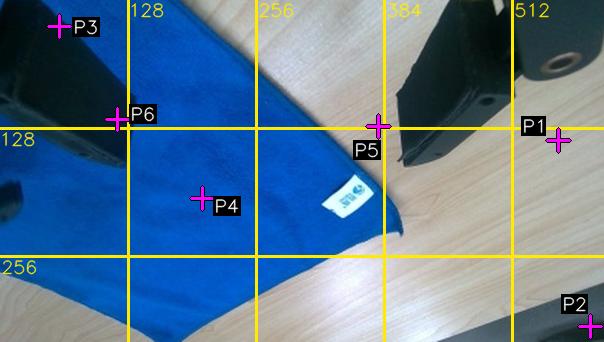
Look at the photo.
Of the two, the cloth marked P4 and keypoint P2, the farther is keypoint P2.
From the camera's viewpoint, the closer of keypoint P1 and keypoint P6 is keypoint P6.
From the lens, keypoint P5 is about 0.192 meters away.
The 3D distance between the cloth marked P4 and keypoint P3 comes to 0.164 meters.
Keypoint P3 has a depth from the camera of 0.070 meters.
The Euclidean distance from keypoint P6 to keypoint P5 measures 0.144 meters.
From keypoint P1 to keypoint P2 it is 1.706 meters.
